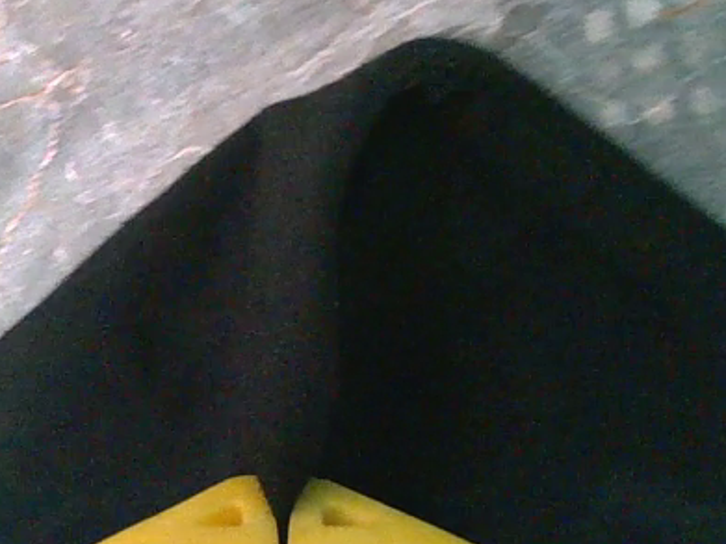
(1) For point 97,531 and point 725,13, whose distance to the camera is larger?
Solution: Point 97,531
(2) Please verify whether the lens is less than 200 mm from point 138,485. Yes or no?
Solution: Yes
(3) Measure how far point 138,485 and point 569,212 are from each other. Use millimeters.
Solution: Approximately 81 mm
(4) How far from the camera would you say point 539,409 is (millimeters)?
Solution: Approximately 111 mm
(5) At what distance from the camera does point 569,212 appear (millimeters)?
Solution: Approximately 104 mm
